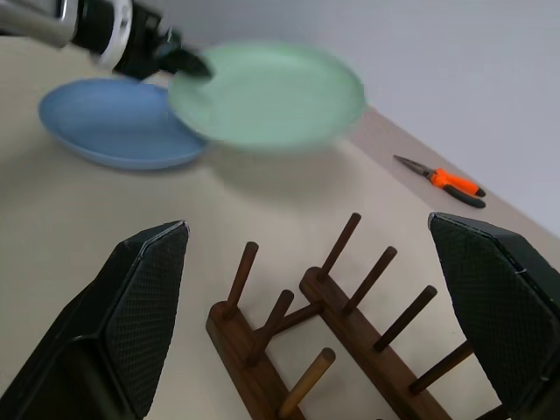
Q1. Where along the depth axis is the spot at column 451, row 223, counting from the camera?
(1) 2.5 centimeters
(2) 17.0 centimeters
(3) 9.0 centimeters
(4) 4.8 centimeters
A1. (3) 9.0 centimeters

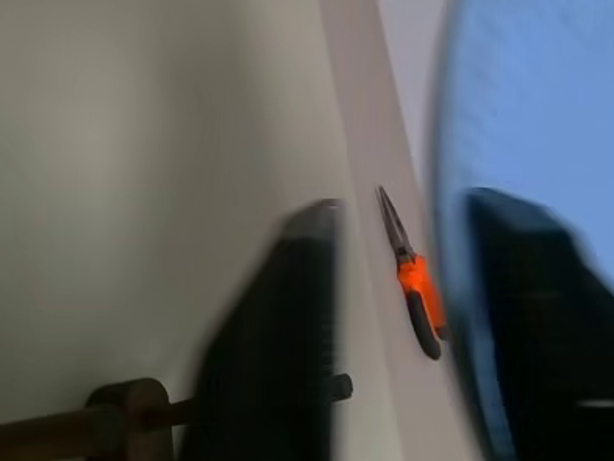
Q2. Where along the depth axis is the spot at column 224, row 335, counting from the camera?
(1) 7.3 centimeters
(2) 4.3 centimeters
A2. (1) 7.3 centimeters

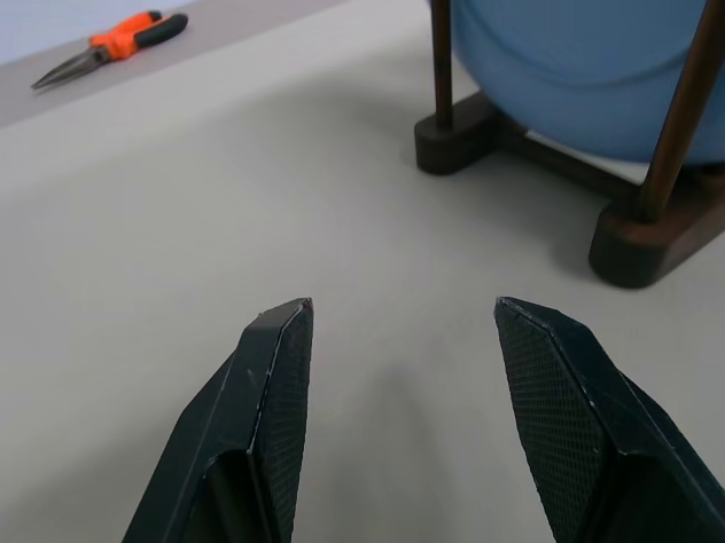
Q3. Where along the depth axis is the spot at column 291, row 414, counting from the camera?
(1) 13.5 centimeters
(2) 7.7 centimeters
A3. (2) 7.7 centimeters

